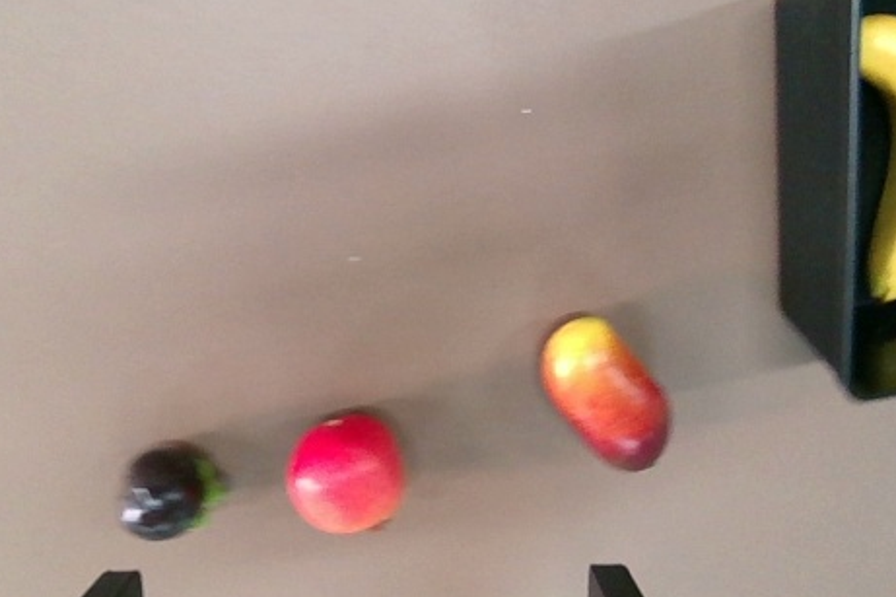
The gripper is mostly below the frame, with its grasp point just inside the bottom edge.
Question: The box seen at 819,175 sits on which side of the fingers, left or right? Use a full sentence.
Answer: Compared with the jaws, the box seen at 819,175 is off to the right.

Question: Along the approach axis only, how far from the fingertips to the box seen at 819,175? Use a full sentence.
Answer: The fingertips would draw even with the box seen at 819,175 after a forward move of 28.2 cm.

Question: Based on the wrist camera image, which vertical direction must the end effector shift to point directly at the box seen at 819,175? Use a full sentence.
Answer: Judging by the wrist camera, the tool tip reaches alignment with the box seen at 819,175 by moving up.

